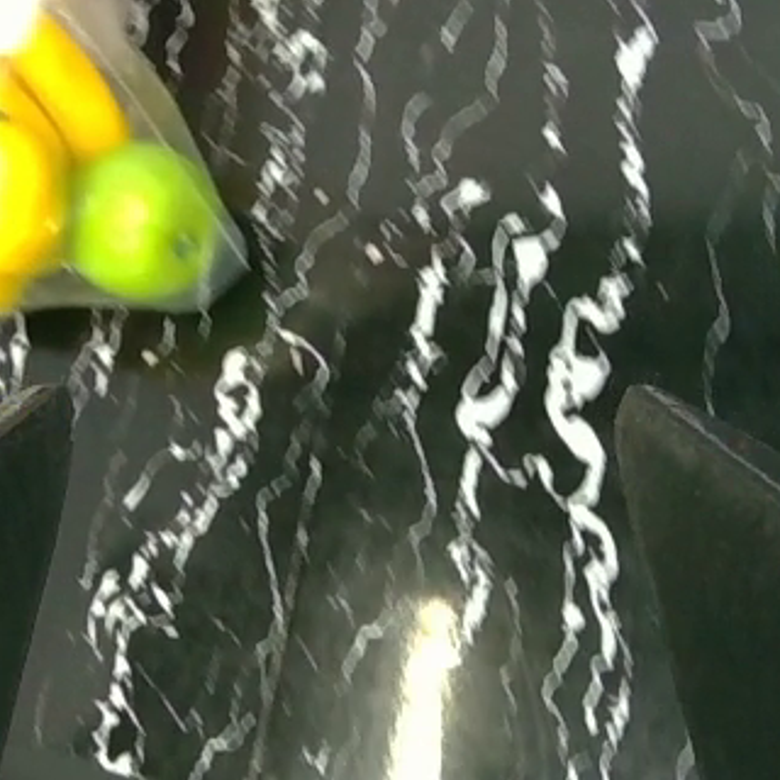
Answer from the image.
1. If this photo were rotated 180 degrees, would the green apple end up left of centre?
no
2. Should a rope on the green apple be pulled rightwards to centre it in the frame?
yes
